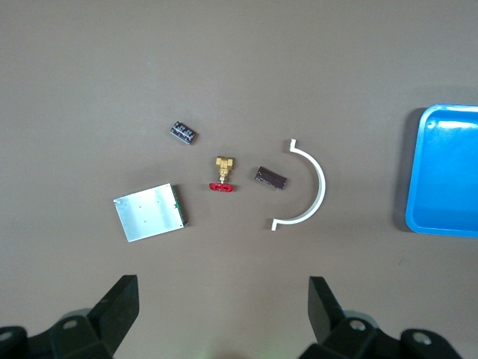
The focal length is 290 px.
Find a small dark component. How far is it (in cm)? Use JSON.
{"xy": [266, 176], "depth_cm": 60.8}
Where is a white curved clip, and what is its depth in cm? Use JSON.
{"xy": [321, 192], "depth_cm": 60.8}
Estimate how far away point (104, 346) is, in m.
0.09
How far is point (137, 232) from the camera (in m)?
0.62
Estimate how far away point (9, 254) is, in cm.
68.0
